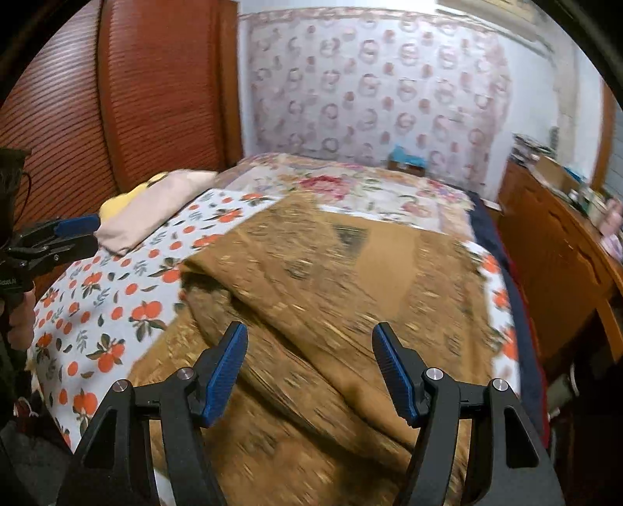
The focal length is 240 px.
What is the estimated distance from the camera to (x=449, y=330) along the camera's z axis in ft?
0.515

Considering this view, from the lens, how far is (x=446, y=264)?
215mm

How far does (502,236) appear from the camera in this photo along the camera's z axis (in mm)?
1486

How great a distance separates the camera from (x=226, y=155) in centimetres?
132.2

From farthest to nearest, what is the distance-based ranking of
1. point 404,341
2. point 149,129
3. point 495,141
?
point 495,141
point 149,129
point 404,341

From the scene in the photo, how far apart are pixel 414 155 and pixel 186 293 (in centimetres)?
201.2

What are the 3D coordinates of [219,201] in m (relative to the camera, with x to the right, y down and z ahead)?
(-0.133, -0.096, 0.335)

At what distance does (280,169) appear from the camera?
1.207 metres

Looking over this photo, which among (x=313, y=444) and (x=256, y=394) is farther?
(x=256, y=394)

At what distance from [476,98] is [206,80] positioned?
187.3 centimetres

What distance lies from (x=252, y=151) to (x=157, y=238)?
2.280m

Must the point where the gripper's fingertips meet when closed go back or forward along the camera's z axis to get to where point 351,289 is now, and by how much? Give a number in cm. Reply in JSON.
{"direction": "forward", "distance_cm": 5.7}

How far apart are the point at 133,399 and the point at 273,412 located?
8.4cm

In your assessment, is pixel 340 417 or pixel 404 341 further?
pixel 404 341

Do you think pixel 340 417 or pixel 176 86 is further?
pixel 176 86

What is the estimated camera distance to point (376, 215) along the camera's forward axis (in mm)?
853

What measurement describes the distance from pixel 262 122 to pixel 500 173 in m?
2.205

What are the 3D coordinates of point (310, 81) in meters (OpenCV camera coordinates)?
(0.011, -1.561, 1.606)

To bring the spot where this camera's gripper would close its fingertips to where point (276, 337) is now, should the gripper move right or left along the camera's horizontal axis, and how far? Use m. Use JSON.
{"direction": "left", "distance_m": 0.023}

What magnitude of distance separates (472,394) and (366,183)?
3.755 ft

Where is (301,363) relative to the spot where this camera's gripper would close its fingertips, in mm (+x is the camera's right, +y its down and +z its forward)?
(-6, 23, 12)

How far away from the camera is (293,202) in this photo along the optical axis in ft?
0.927

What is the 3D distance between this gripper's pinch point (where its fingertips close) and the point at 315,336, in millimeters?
22

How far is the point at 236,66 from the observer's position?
1524 millimetres

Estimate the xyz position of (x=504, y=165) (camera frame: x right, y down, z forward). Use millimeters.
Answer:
(1623, -845, 1405)

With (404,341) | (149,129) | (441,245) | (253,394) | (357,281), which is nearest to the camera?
(253,394)

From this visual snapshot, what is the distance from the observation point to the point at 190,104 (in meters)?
0.897
